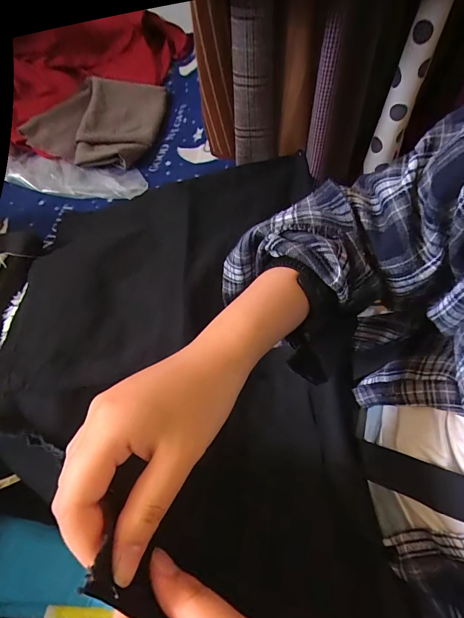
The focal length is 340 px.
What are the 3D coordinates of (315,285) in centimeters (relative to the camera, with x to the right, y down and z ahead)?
(5.8, -1.6, 23.9)

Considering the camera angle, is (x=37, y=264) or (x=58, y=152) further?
(x=58, y=152)

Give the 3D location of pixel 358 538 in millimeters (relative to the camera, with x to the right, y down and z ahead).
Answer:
(125, 227, 336)

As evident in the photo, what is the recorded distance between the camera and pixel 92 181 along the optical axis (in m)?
0.68

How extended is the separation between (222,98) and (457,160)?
422 mm

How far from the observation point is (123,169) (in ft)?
2.33

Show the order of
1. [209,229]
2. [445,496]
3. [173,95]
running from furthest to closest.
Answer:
1. [173,95]
2. [209,229]
3. [445,496]

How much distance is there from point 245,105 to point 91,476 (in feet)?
1.78

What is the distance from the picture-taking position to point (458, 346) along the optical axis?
9.66 inches

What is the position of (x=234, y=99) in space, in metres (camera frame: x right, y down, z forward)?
(0.003, -0.319, 0.520)

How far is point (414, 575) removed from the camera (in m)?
0.27

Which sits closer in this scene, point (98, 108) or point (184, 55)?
point (98, 108)

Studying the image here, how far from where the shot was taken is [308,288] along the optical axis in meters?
0.24

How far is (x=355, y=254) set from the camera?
0.25 meters

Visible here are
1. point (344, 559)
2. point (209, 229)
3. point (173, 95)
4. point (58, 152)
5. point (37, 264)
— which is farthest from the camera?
point (173, 95)

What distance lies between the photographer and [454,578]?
25.3 centimetres

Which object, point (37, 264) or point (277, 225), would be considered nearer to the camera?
point (277, 225)

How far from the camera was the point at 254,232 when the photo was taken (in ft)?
0.89

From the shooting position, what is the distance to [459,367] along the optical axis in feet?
0.82

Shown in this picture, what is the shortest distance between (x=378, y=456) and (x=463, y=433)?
7.1cm

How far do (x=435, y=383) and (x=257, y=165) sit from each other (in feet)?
1.58

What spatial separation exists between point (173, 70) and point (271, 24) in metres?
0.54

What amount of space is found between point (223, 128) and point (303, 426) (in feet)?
1.58
